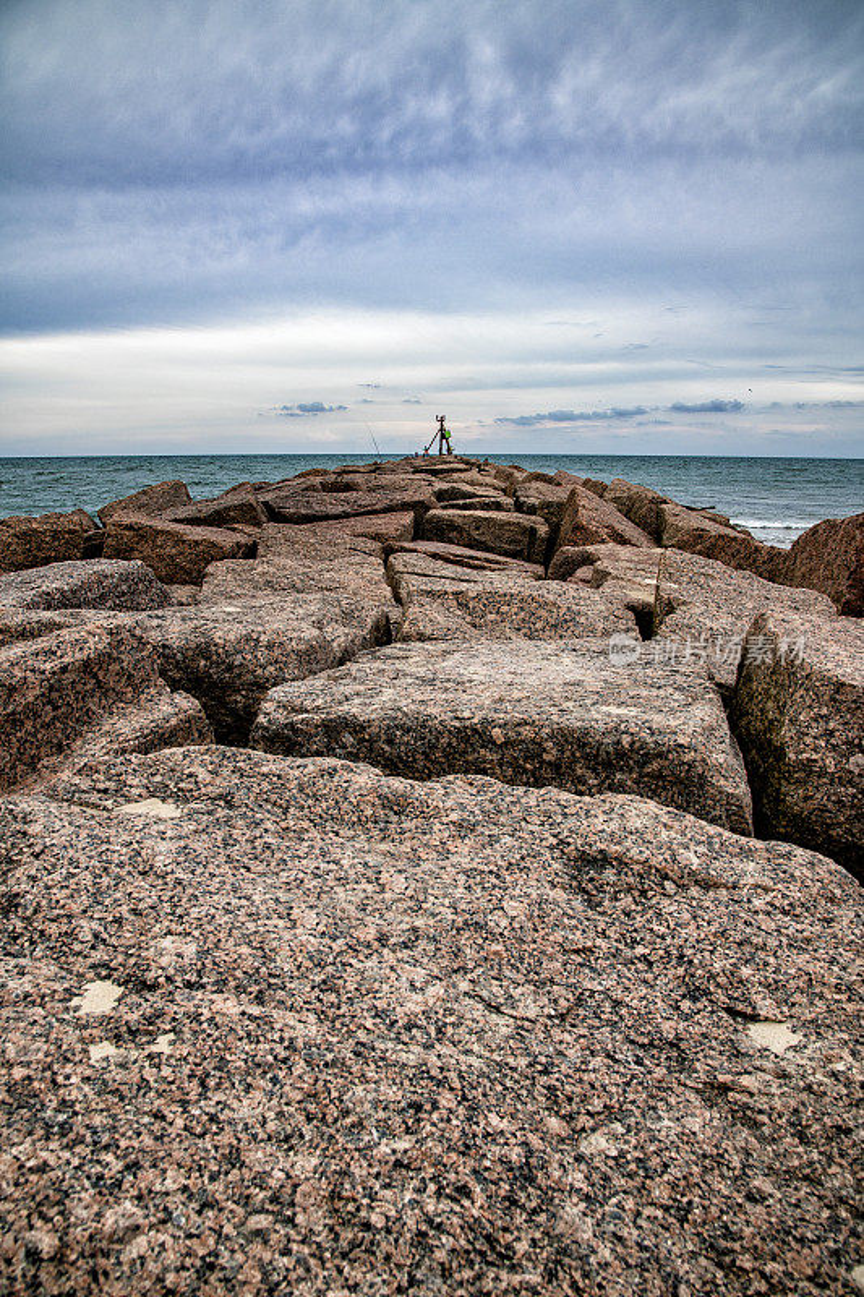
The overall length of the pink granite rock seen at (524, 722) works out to 175 centimeters.
